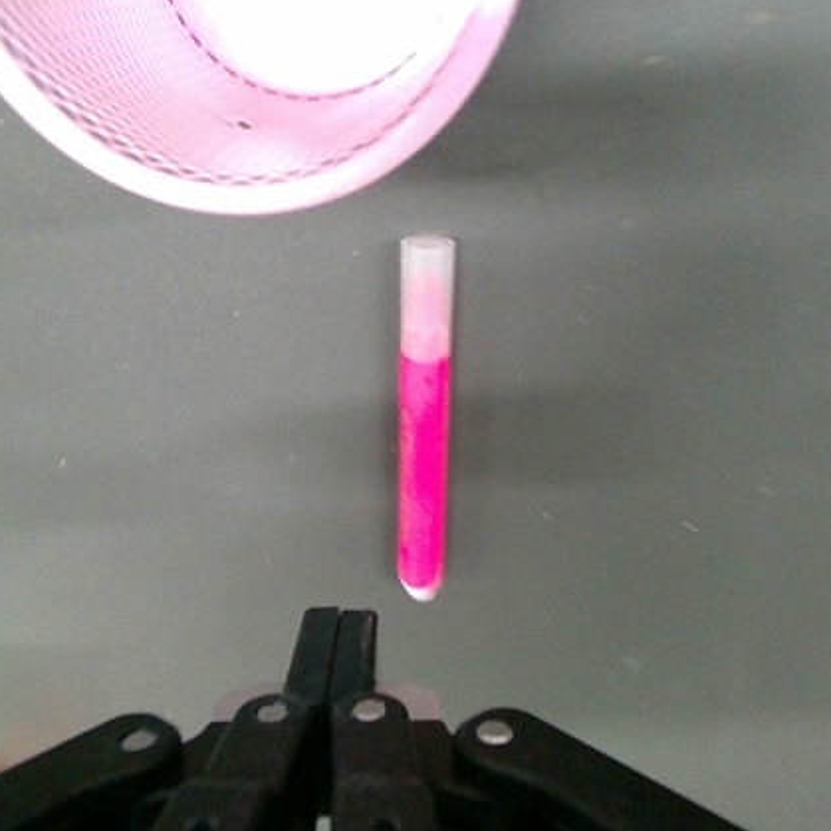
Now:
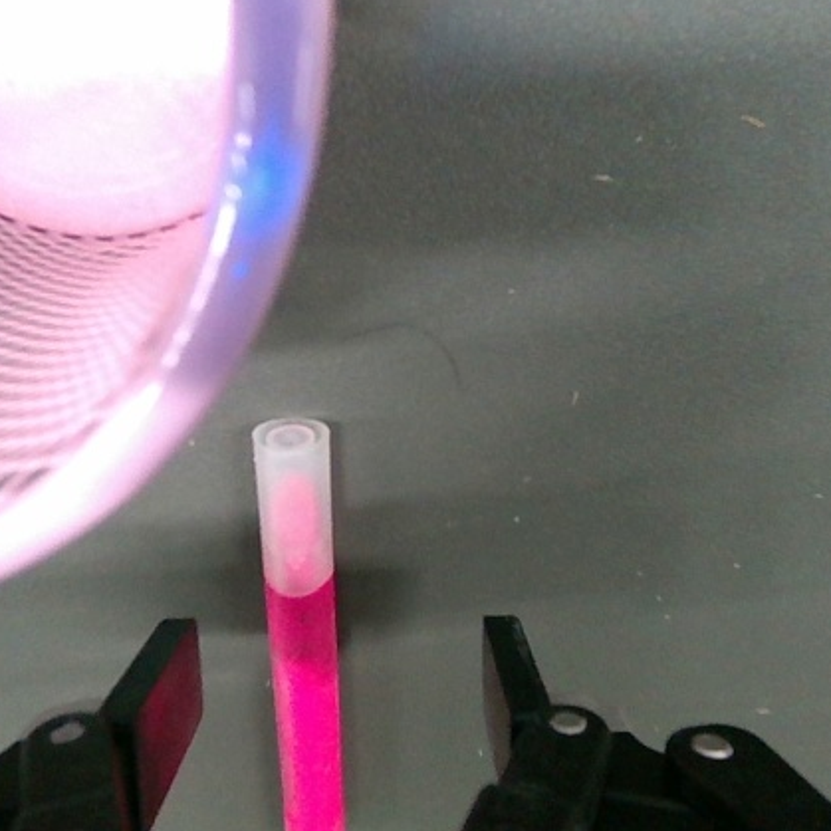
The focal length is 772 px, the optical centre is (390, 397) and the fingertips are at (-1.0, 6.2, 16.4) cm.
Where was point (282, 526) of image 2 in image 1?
[418, 307]
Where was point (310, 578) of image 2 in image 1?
[435, 348]
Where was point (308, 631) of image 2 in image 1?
[429, 392]
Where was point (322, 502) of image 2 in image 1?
[446, 293]
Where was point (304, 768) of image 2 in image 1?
[418, 504]
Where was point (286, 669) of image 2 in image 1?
[412, 421]
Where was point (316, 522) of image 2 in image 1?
[442, 307]
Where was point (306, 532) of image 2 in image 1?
[434, 313]
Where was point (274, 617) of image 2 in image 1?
[405, 380]
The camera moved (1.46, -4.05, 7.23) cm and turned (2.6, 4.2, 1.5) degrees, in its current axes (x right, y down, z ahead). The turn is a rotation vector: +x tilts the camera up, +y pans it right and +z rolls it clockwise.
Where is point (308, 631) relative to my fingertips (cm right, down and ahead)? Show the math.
Same point in image 1: (429, 392)
Lens distortion: small
With the camera's turn undone = (429, 392) rotated by (-2.6, -4.2, -1.5) degrees = (373, 427)
Shift in y = 427 - 631 = -204 px
Pixels from centre = 427 - 397 = 30 px
Depth = (focal length × move down - pixels from centre × move ahead) / shift = (772 × (-4.05) - 30 × 7.23) / (-204) = (-3126.6 - 216.9) / (-204) = -3343.5 / (-204) = 16.4 cm
Right of the camera = (x - centre x) × depth / focal length = (308 - 390) × 16.4 / 772 = -1.7 cm
Down from the camera = (y - centre y) × depth / focal length = (631 - 397) × 16.4 / 772 = 5.0 cm
From the fingertips = (right, down, depth) - fingertips = (-1.7, 5.0, 16.4) - (-1.0, 6.2, 16.4) = (-0.7, -1.2, 0.0) cm
Would the fingertips close on that exact spot? maybe
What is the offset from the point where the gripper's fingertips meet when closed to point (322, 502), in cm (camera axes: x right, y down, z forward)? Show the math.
Same point in image 1: (446, 293)
Lens distortion: small
With the camera's turn undone = (446, 293) rotated by (-2.6, -4.2, -1.5) degrees = (387, 328)
Shift in y = 328 - 502 = -174 px
Pixels from centre = 328 - 397 = -69 px
Depth = (focal length × move down - pixels from centre × move ahead) / shift = (772 × (-4.05) - (-69) × 7.23) / (-174) = (-3126.6 - (-498.87)) / (-174) = -2627.73 / (-174) = 15.1 cm
Right of the camera = (x - centre x) × depth / focal length = (322 - 390) × 15.1 / 772 = -1.3 cm
Down from the camera = (y - centre y) × depth / focal length = (502 - 397) × 15.1 / 772 = 2.1 cm
From the fingertips = (right, down, depth) - fingertips = (-1.3, 2.1, 15.1) - (-1.0, 6.2, 16.4) = (-0.3, -4.1, -1.3) cm
Would the fingertips close on that exact spot? no
